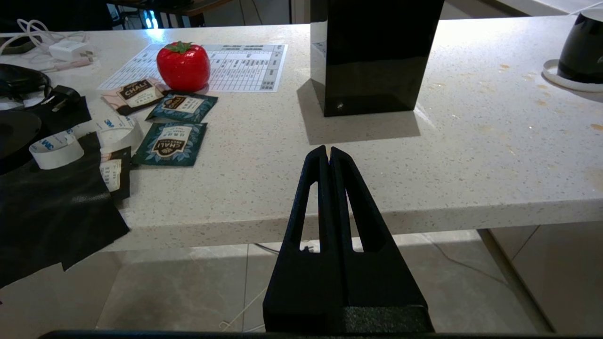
[INFO] depth of the surface at [210, 180]: 34.3 centimeters
[INFO] the surface at [259, 196] camera range: 32.3 centimeters
[INFO] the surface at [552, 219] vs the surface at [566, 46] closest: The surface at [552, 219]
